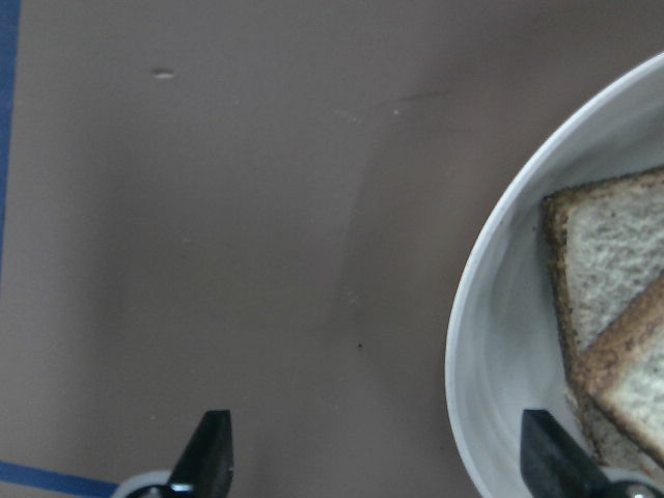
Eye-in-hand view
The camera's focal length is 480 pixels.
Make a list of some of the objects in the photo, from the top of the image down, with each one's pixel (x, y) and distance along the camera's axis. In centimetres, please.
bread slice: [606, 238], 15.1 cm
white bowl: [503, 359], 17.4 cm
bread slice: [623, 371], 14.6 cm

